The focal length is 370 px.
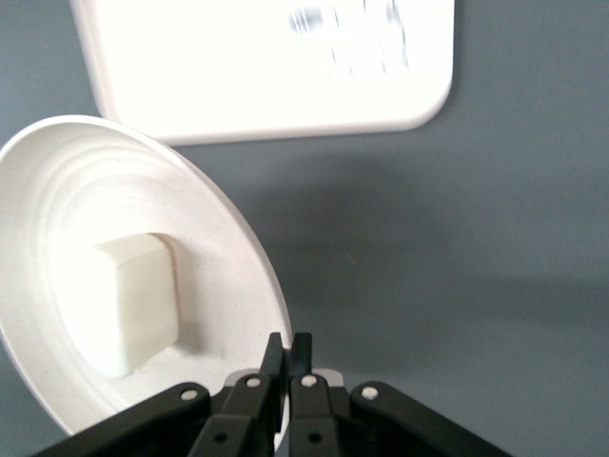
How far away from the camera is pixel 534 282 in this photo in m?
0.283

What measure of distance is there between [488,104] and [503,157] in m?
0.039

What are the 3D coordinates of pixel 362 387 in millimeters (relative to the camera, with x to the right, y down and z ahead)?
(17, 49, 115)

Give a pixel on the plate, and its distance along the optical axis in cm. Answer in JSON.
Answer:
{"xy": [67, 190], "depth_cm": 19.5}

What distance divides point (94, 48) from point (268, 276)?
1.004 ft

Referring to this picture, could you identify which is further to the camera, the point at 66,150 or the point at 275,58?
the point at 275,58

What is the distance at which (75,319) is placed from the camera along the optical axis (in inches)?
7.74

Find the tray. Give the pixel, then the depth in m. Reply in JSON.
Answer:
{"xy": [238, 68], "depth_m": 0.299}

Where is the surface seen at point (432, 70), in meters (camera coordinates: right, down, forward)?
(0.088, -0.111, 0.256)

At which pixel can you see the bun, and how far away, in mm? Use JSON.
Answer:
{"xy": [137, 303], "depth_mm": 191}

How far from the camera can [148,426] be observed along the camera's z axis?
9.8cm

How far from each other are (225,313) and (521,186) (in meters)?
0.224

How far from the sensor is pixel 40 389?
0.222 metres

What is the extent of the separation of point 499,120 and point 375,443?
0.234 m

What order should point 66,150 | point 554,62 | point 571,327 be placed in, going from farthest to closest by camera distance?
point 571,327
point 554,62
point 66,150

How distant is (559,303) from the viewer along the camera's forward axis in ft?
0.925

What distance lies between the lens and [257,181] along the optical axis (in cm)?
32.8

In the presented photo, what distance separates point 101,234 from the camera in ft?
0.673

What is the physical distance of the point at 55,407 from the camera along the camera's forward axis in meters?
0.225
